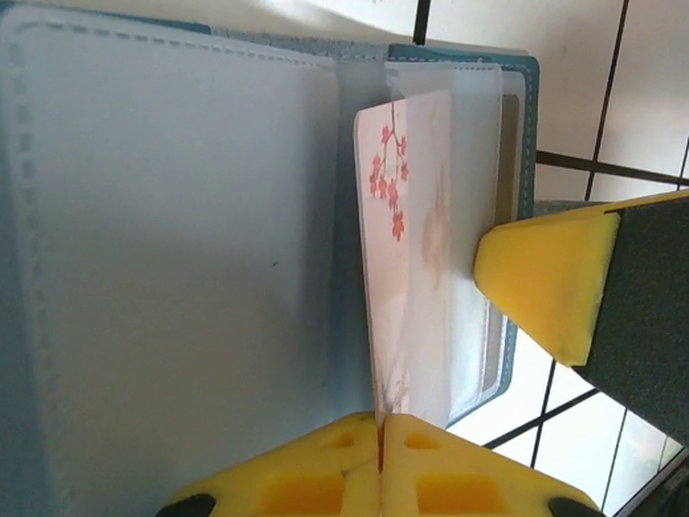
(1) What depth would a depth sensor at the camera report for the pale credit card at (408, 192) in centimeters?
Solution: 10.5 cm
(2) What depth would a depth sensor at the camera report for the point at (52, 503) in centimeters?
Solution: 8.1 cm
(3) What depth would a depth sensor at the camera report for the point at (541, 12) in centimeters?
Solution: 14.2 cm
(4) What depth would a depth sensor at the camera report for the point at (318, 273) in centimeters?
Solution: 10.5 cm
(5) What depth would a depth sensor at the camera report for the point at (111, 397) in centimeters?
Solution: 8.3 cm
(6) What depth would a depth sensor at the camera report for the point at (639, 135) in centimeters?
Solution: 20.4 cm
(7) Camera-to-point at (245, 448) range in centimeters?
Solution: 10.3 cm
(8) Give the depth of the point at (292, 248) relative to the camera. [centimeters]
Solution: 9.9 cm
